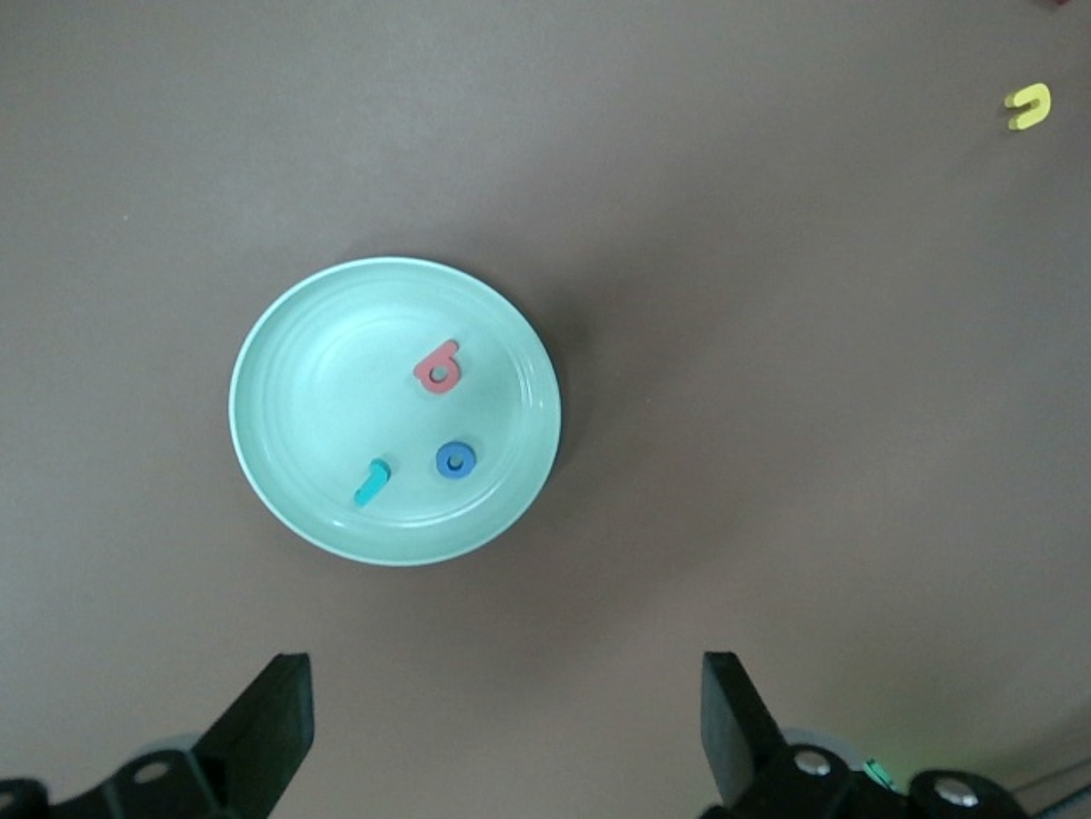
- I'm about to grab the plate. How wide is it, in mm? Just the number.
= 197
